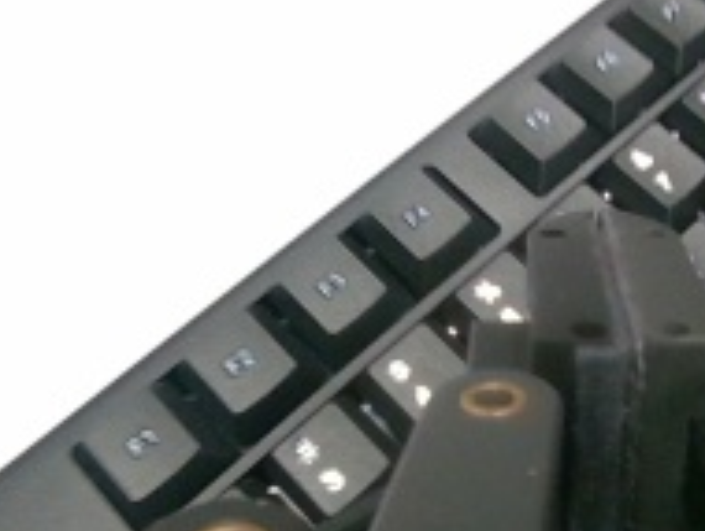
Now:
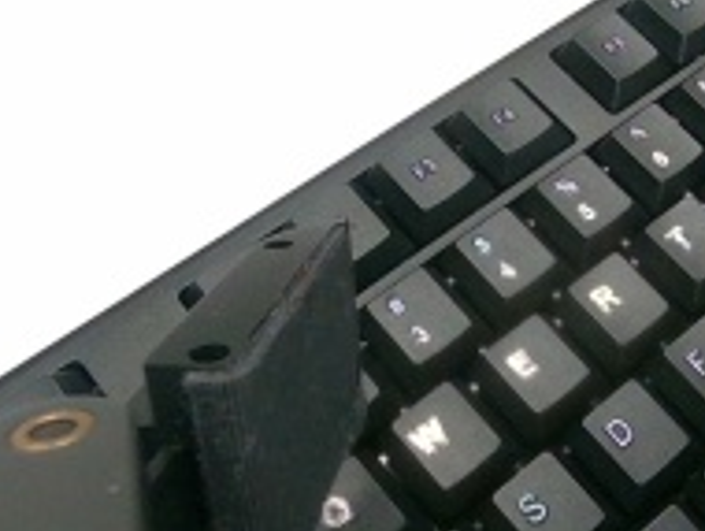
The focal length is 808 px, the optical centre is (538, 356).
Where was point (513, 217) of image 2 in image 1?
[431, 332]
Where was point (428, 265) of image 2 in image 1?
[339, 396]
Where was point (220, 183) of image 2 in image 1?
[126, 303]
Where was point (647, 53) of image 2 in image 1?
[572, 127]
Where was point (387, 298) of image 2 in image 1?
[294, 442]
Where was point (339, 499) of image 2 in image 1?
out of view
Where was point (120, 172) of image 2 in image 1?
[18, 300]
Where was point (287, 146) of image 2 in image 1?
[196, 254]
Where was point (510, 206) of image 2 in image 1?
[429, 317]
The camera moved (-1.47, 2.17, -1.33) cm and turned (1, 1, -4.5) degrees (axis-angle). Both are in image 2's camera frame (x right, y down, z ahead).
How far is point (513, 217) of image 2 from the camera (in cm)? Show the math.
Match in image 1: (431, 332)
Lens distortion: small
With the camera's turn undone = (431, 332) rotated by (-1, -1, 4.5) degrees = (418, 337)
Disparity in y = 337 − 217 = 120 px
Pixels from centre = 337 − 356 = -19 px
Depth = (focal length × move down − pixels from centre × move ahead) ÷ disparity = (808 × 2.17 − (-19) × (-1.33)) ÷ 120 = (1753.36 − 25.27) ÷ 120 = 1728.09 ÷ 120 = 14.4 cm
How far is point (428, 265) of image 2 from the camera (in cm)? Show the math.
Match in image 1: (339, 396)
Lens distortion: small
With the camera's turn undone = (339, 396) rotated by (-1, -1, 4.5) degrees = (321, 394)
Disparity in y = 394 − 265 = 129 px
Pixels from centre = 394 − 356 = 38 px
Depth = (focal length × move down − pixels from centre × move ahead) ÷ disparity = (808 × 2.17 − 38 × (-1.33)) ÷ 129 = (1753.36 − (-50.54)) ÷ 129 = 1803.9 ÷ 129 = 14.0 cm
